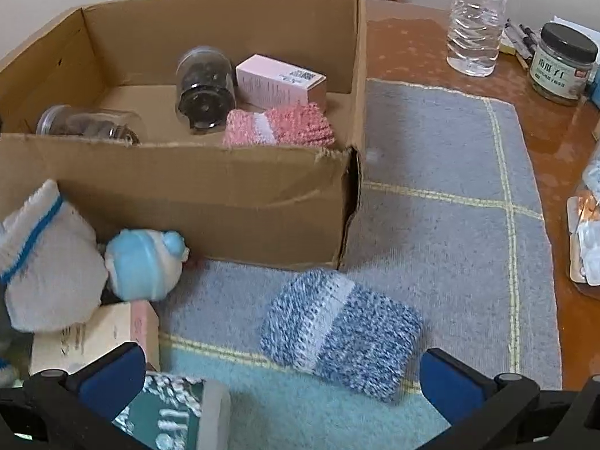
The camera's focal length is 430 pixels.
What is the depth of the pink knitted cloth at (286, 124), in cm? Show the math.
Physical span ≈ 7.8 cm
Opposite edges: (226, 124), (330, 125)
Apparent span = sqrt((330 - 226)^2 + (125 - 124)^2) = 104 px
Depth = focal length * physical span / apparent span = 430 * 7.8 / 104 = 32.2 cm
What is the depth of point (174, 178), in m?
0.208
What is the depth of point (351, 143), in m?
0.182
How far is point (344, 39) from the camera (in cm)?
33.6
